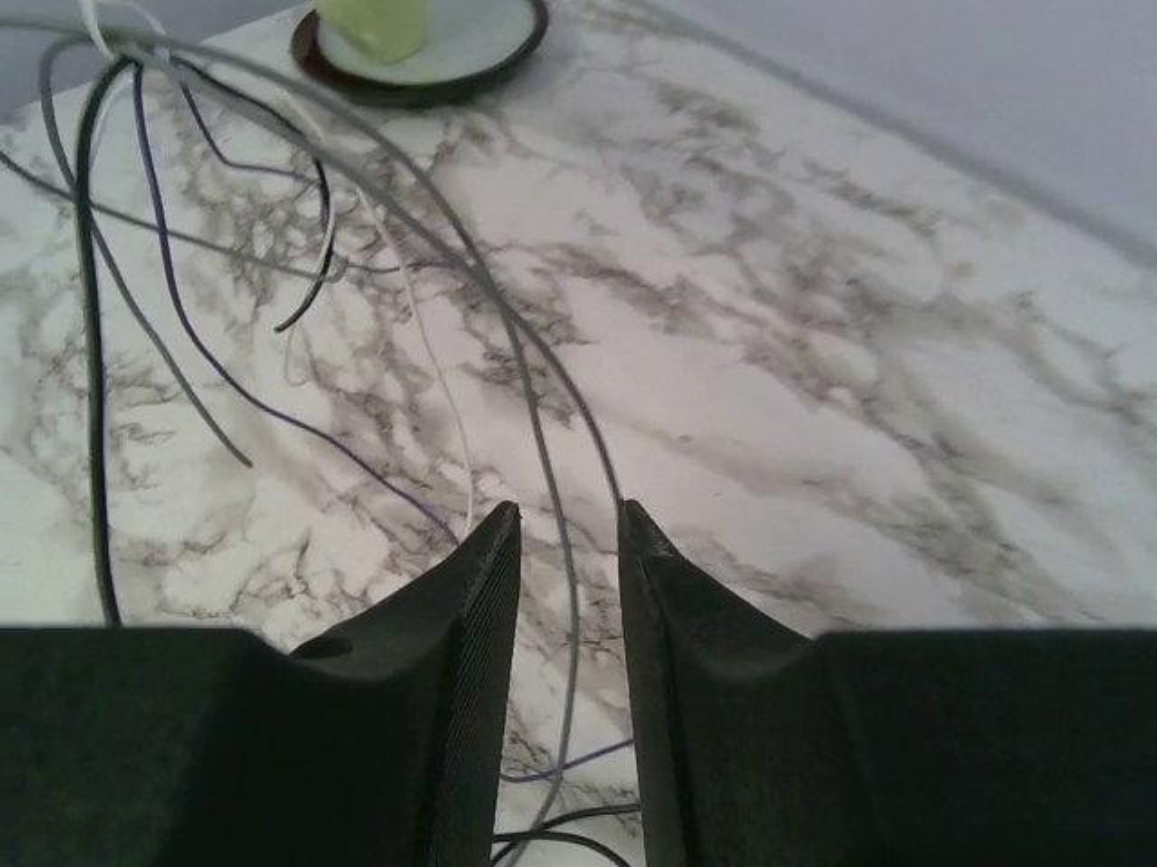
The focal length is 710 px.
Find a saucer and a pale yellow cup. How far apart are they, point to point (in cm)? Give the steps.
Saucer: at (479, 40), depth ≈ 54.3 cm
Pale yellow cup: at (387, 31), depth ≈ 51.3 cm
Offset across the image ≈ 6.4 cm
Depth offset = 54.3 - 51.3 = 3.0 cm
Distance = sqrt(offset across the image^2 + depth offset^2) = sqrt(6.4^2 + 3.0^2) = 7.1 cm
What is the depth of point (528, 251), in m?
0.43
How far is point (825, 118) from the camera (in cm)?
49.7
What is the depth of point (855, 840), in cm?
3.3
